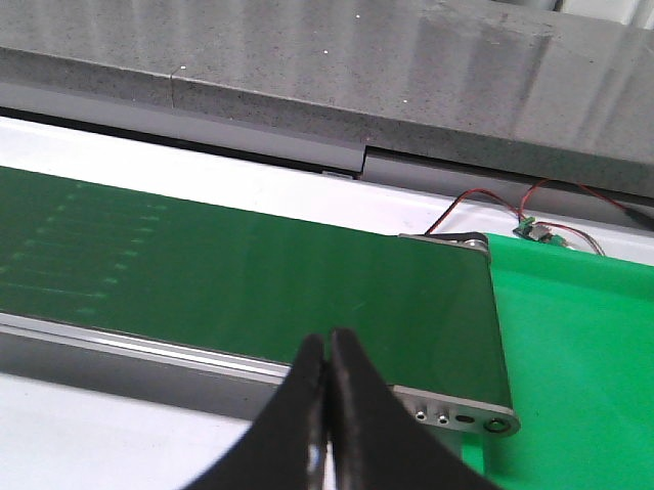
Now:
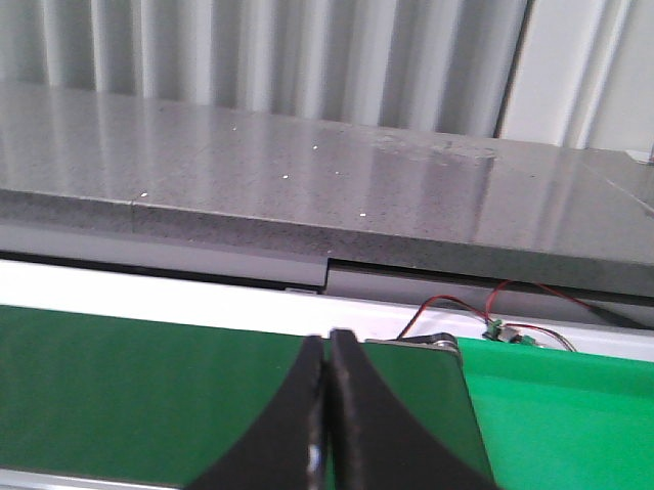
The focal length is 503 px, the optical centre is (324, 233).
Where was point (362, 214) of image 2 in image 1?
[404, 100]
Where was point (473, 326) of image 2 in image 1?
[505, 222]
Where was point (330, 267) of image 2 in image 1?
[367, 154]
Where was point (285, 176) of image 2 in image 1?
[325, 51]
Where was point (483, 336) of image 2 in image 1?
[514, 232]
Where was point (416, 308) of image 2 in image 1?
[450, 200]
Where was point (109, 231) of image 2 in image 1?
[149, 104]
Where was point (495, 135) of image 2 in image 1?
[557, 8]
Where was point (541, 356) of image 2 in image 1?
[569, 257]
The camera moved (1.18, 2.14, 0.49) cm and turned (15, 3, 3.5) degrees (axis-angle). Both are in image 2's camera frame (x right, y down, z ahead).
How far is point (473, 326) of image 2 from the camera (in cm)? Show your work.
Same point in image 1: (505, 222)
Lens distortion: small
Corrected for the turn = (505, 222) rotated by (-15, -3, -3.5) degrees = (483, 344)
Shift in y = 344 - 326 = 18 px
Pixels from centre = 344 - 233 = 111 px
Depth = (focal length * move down - pixels from centre * move ahead) / shift = (503 * 2.14 - 111 * 0.49) / 18 = (1076.42 - 54.39) / 18 = 1022.03 / 18 = 56.8 cm
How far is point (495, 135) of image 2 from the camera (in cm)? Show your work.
Same point in image 1: (557, 8)
Lens distortion: small
Corrected for the turn = (557, 8) rotated by (-15, -3, -3.5) degrees = (500, 144)
Shift in y = 144 - 135 = 9 px, too small to triangulate
Depth by eye ~ 110.0 cm
